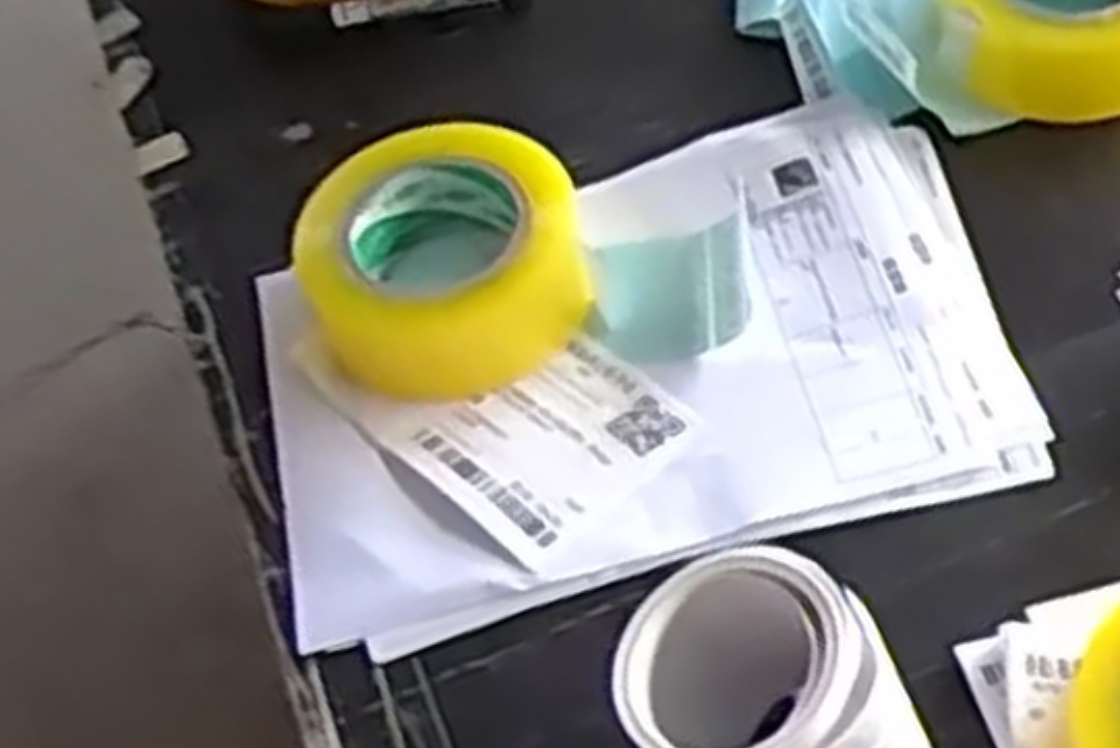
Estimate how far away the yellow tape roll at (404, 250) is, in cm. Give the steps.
Endpoints: (291, 269), (590, 269)
Actual size ≈ 13.4 cm
Size in the image = 590 − 291 = 299 px
Focal length ≈ 1650 px
Depth = focal length × actual size ÷ size in the image = 1650 × 13.4 ÷ 299 = 73.9 cm
